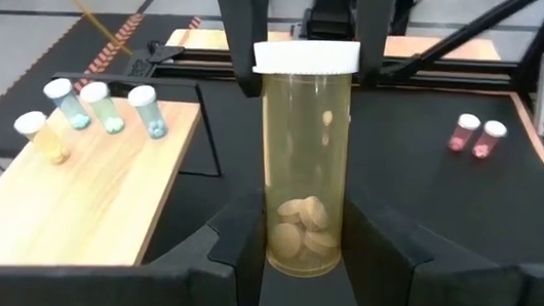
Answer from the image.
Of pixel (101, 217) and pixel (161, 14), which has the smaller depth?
In the depth comparison of pixel (101, 217) and pixel (161, 14), the closer one is pixel (101, 217).
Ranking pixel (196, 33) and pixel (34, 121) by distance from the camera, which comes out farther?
Of the two, pixel (196, 33) and pixel (34, 121), the farther is pixel (196, 33).
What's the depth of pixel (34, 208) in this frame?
The range from the camera to pixel (34, 208) is 34.1 cm.
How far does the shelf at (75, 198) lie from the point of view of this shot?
The shelf at (75, 198) has a depth from the camera of 34.7 cm.
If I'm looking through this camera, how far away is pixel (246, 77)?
The photo places pixel (246, 77) at a depth of 8.3 cm.
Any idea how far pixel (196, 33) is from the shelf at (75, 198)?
Between pixel (196, 33) and the shelf at (75, 198), the distance is 57.5 cm.
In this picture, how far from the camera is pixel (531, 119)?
The depth of pixel (531, 119) is 56.9 cm.
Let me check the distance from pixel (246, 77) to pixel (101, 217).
The estimated distance from pixel (101, 217) to pixel (246, 77) is 31.1 cm.
